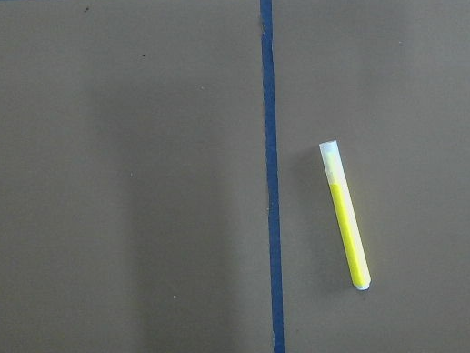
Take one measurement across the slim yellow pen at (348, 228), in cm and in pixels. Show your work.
True size ≈ 13.0 cm
Edges: (327, 142), (363, 289)
Size in pixels = √((363 − 327)² + (289 − 142)²) = 151 px
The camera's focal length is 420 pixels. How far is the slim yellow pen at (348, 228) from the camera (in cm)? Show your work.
Distance = focal length × true size / size in pixels = 420 × 13.0 / 151 = 36.2 cm
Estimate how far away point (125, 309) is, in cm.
38.1
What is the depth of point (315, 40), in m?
0.367
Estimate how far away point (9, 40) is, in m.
0.374
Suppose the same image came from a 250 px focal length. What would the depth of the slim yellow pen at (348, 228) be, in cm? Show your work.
Distance = focal length × true size / size in pixels = 250 × 13.0 / 151 = 21.5 cm
